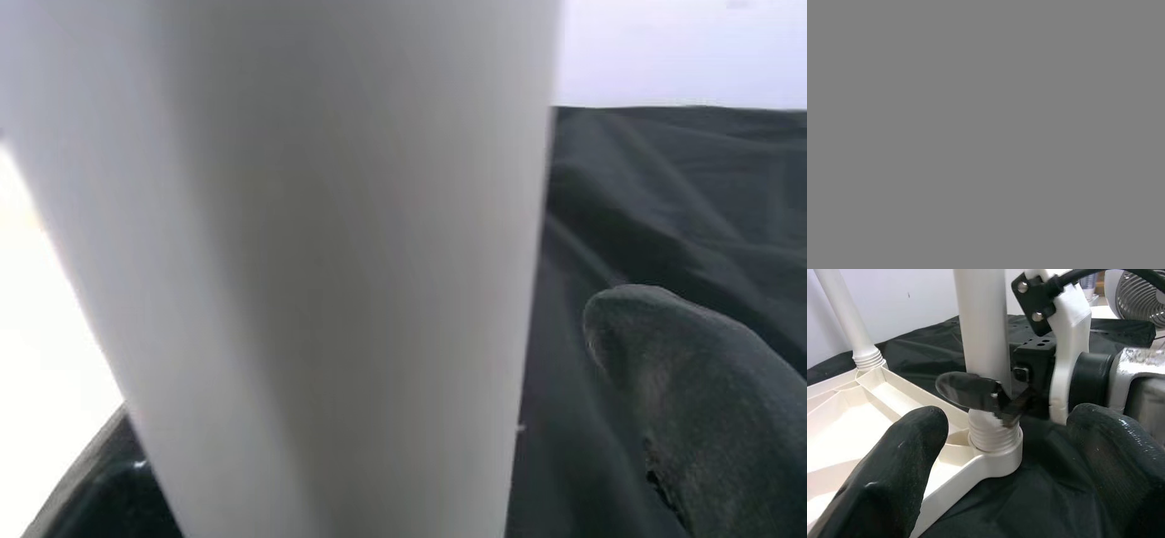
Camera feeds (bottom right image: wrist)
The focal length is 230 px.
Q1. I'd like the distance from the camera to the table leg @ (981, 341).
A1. 15.9 cm

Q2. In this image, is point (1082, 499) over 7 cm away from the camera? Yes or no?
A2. yes

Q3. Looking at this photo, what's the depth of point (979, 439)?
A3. 19.4 cm

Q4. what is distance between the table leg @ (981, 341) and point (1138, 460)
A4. 12.3 cm

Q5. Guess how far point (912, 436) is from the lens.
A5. 7.1 cm

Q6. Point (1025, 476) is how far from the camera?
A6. 19.8 cm

